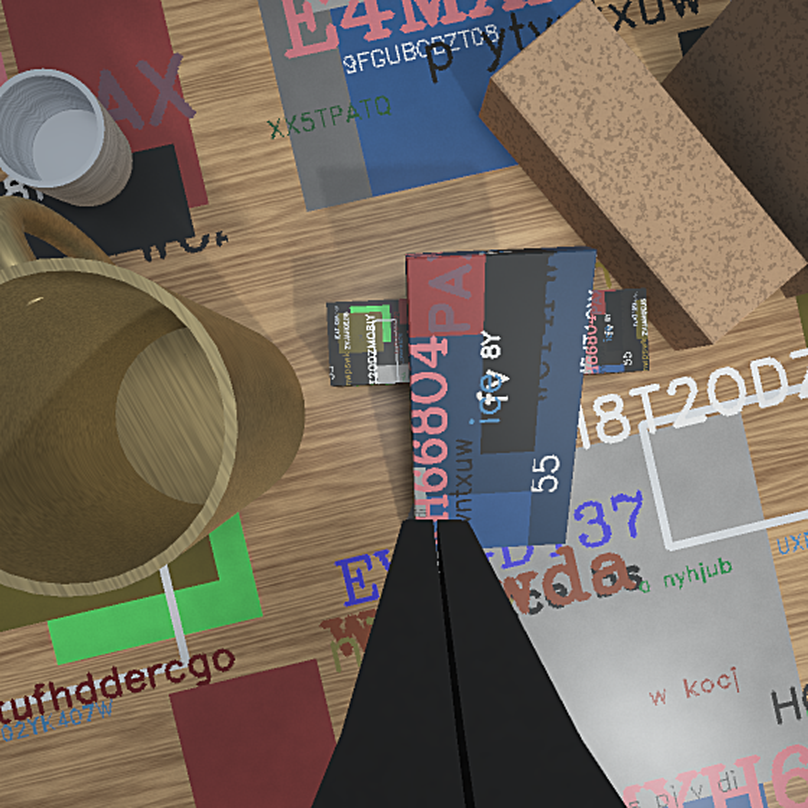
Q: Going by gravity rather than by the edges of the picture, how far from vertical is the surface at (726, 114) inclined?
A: 0 degrees
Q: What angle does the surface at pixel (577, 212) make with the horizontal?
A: 90 degrees
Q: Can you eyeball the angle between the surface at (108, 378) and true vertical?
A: 0 degrees
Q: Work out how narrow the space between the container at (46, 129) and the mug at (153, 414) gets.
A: 2.5 cm
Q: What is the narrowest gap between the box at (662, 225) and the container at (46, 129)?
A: 14.4 cm
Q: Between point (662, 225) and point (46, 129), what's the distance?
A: 24.6 cm
